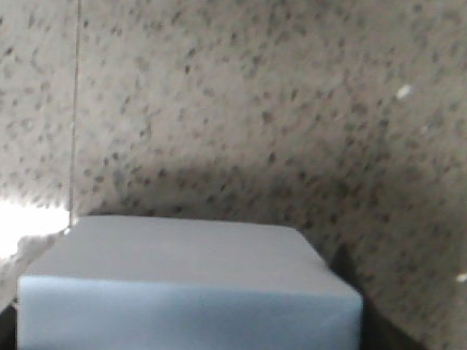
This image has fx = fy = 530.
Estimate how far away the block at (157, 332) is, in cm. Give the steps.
Actual size ≈ 5.8 cm
Opposite edges: (17, 332), (360, 332)
Size in the image = 360 − 17 = 343 px
Depth = focal length × actual size / size in the image = 530 × 5.8 / 343 = 9.0 cm
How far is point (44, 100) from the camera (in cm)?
14.5
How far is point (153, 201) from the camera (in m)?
0.148
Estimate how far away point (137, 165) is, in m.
0.147
